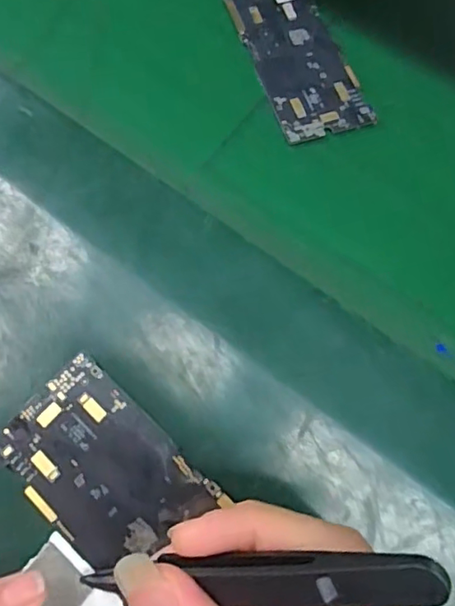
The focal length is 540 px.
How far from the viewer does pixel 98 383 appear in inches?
7.77

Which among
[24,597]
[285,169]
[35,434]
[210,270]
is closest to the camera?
[24,597]

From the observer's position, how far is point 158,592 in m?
0.144

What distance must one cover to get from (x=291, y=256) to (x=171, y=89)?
102 mm

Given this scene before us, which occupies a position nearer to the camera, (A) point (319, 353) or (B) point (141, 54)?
(A) point (319, 353)

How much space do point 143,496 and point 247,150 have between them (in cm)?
14.8

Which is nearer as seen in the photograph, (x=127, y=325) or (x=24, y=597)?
(x=24, y=597)

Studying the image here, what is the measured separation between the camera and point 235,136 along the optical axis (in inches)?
9.54

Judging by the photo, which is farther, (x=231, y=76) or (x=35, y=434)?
(x=231, y=76)

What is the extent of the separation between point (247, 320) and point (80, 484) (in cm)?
8.1

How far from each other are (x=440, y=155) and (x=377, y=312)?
3.41 inches

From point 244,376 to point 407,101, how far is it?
155 millimetres

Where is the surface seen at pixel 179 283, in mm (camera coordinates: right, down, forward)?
(-19, -8, 209)

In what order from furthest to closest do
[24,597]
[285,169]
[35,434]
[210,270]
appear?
[285,169] > [210,270] > [35,434] > [24,597]

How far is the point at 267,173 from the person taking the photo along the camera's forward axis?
234 millimetres

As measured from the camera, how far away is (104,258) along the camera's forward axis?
0.211 metres

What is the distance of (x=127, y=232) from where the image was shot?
21.4 centimetres

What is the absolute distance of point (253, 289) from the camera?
0.697ft

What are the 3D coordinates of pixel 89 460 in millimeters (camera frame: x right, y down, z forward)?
(-47, 53, 190)

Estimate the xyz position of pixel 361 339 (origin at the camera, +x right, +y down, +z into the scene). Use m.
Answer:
(0.050, 0.013, 0.208)

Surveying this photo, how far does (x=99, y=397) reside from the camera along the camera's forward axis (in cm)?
19.6

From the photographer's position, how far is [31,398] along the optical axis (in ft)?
0.639

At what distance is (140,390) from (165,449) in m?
0.022
